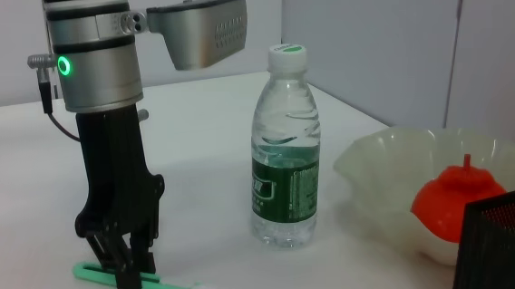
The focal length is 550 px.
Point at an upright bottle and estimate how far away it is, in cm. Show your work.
Location: (286, 147)
Opposite edges: (286, 43), (286, 246)
Size in the image = 246 - 43 = 203 px
Real size: about 18.1 cm
Depth = focal length * real size / size in the image = 550 * 18.1 / 203 = 49.0 cm
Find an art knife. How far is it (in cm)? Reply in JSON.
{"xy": [148, 285], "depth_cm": 43.8}
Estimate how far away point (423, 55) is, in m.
0.688
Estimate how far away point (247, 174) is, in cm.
63.8
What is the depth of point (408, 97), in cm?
72.6
